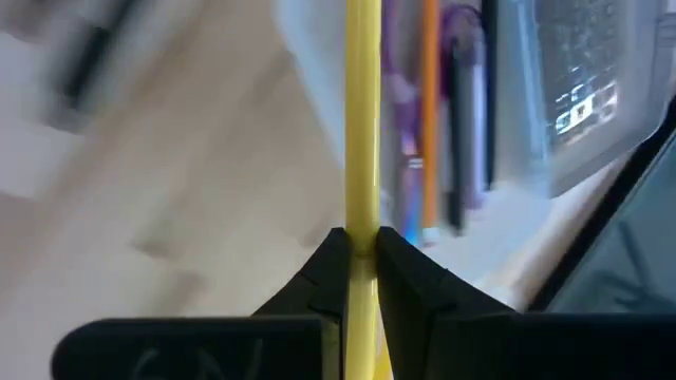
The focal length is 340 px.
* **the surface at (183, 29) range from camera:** 0.148 meters.
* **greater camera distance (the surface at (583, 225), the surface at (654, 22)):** The surface at (583, 225).
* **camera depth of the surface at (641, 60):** 0.318 meters.
